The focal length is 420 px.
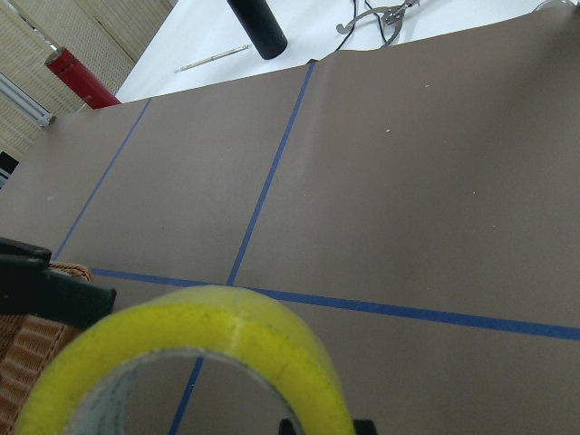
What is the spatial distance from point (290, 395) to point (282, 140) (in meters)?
0.515

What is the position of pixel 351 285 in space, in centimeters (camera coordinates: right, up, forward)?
(6.3, -7.2, 43.1)

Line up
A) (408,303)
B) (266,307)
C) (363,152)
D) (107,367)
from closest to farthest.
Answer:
(107,367), (266,307), (408,303), (363,152)

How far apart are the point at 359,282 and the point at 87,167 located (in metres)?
0.674

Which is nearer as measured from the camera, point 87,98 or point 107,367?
point 107,367

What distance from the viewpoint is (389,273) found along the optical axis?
41.9 centimetres

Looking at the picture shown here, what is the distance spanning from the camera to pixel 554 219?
372mm

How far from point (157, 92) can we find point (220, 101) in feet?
1.570

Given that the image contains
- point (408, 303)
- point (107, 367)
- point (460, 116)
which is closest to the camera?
point (107, 367)

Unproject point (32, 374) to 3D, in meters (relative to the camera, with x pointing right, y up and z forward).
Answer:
(-0.346, -0.213, 0.558)

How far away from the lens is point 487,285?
0.369 m

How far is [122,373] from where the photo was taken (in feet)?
0.411

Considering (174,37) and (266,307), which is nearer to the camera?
(266,307)

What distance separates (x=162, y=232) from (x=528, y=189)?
18.87 inches

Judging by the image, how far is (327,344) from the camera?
1.343ft

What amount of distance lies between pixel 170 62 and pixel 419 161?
3.143 ft

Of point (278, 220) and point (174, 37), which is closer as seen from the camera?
point (278, 220)

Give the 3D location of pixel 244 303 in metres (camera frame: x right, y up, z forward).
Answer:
(-0.015, -0.029, 0.138)

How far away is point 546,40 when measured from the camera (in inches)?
19.03

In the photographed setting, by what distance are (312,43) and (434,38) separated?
0.392m

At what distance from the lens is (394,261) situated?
423 millimetres

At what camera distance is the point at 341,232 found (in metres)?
0.473

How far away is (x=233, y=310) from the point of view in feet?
0.414
